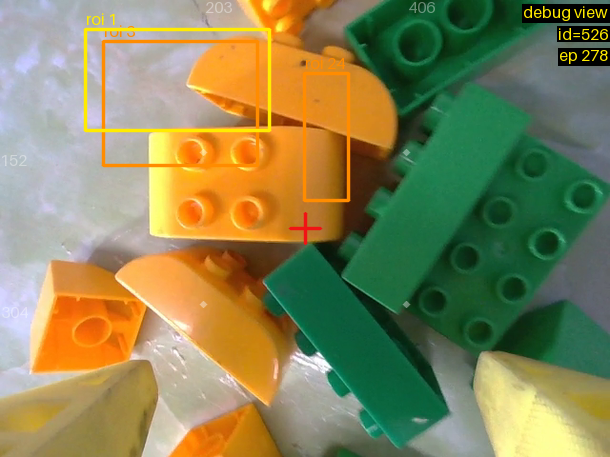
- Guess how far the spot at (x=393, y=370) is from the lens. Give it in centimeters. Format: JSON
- {"value_cm": 10.6}
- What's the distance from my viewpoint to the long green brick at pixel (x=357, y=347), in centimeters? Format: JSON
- {"value_cm": 10.7}
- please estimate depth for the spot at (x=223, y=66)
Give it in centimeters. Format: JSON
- {"value_cm": 10.8}
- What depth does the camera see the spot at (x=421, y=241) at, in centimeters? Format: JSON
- {"value_cm": 10.2}
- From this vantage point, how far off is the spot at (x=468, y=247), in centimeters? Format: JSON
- {"value_cm": 11.0}
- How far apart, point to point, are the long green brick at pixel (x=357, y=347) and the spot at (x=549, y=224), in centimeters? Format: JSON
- {"value_cm": 6.6}
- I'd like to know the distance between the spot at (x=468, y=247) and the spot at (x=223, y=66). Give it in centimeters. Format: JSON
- {"value_cm": 9.0}
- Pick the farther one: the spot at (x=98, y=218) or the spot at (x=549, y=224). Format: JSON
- {"value": "spot at (x=98, y=218)"}
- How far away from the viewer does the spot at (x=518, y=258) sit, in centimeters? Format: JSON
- {"value_cm": 10.8}
